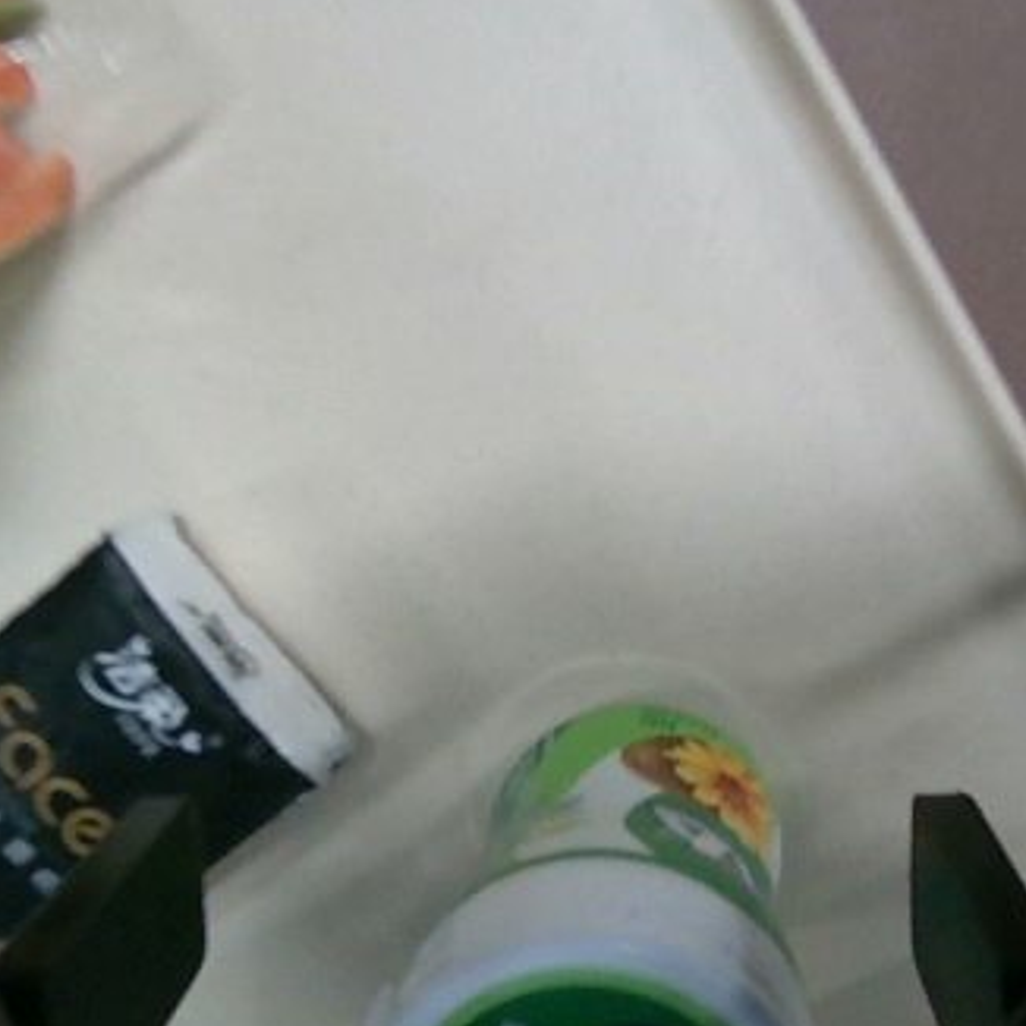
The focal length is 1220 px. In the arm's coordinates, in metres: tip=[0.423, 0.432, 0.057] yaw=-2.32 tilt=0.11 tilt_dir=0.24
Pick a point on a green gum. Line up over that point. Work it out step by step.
Green gum: pixel (631, 930)
Going straight down, the gripper lands at: (567, 808)
Error right in the image ≈ 0.010 m
Error up in the image ≈ -0.007 m
Image right, in the arm's axes = (cos(yaw), sin(yaw)) = (cos(-2.32), sin(-2.32)) = (-0.681, -0.732)
Image up, in the arm's axes = (-sin(yaw), cos(yaw)) = (0.732, -0.681)
Move = error right × image right + error up × image up = 0.010 × (-0.681, -0.732) + (-0.007) × (0.732, -0.681) = (-0.012, -0.003) m
Target = tip + move = (0.423, 0.432) + (-0.012, -0.003) = (0.411, 0.429) m
Length of the move = √((-0.012)² + (-0.003)²) = 0.012 m
Lined up before moving (within 0.02 m)? 0.012 < 0.02, so yes
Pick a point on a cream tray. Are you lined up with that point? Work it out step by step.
Cream tray: pixel (568, 111)
Going straight down, the gripper lands at: (567, 808)
Error right in the image ≈ -0.007 m
Error up in the image ≈ 0.097 m
Image right, in the arm's axes = (cos(yaw), sin(yaw)) = (cos(-2.32), sin(-2.32)) = (-0.681, -0.732)
Image up, in the arm's axes = (-sin(yaw), cos(yaw)) = (0.732, -0.681)
Move = error right × image right + error up × image up = -0.007 × (-0.681, -0.732) + 0.097 × (0.732, -0.681) = (0.076, -0.061) m
Target = tip + move = (0.423, 0.432) + (0.076, -0.061) = (0.499, 0.371) m
Length of the move = √(0.076² + (-0.061)²) = 0.097 m
Lined up (within 0.02 m)? 0.097 ≥ 0.02, so no
